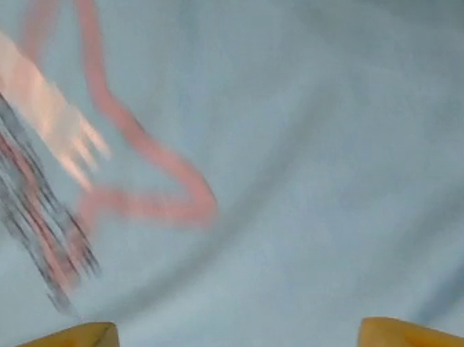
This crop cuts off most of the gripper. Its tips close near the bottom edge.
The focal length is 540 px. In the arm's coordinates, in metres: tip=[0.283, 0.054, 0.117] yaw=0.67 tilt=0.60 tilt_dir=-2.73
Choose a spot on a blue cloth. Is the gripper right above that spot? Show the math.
Blue cloth: at (361, 152)
Going straight down, the gripper lands at: (411, 166)
Error right in the image ~ -0.017 m
Error up in the image ~ 0.002 m
Image right, in the arm's axes = (cos(yaw), sin(yaw)) = (cos(0.67), sin(0.67)) = (0.784, 0.621)
Image up, in the arm's axes = (-sin(yaw), cos(yaw)) = (-0.621, 0.784)
Move = error right * image right + error up * image up = -0.017 * (0.784, 0.621) + 0.002 * (-0.621, 0.784) = (-0.015, -0.009) m
Goal = tip + move = (0.283, 0.054) + (-0.015, -0.009) = (0.268, 0.045) m
Length of the move = sqrt((-0.015)**2 + (-0.009)**2) = 0.017 m
Lined up (within 0.02 m)? 0.017 < 0.02, so yes
